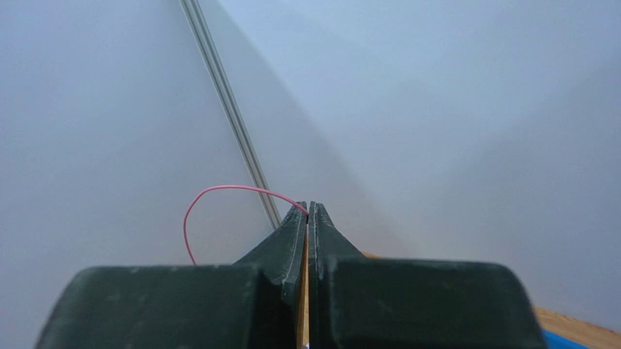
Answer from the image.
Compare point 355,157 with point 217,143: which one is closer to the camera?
point 355,157
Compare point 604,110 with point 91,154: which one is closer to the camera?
point 604,110
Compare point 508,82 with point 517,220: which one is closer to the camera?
point 508,82
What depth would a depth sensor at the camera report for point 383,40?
about 57.8 centimetres
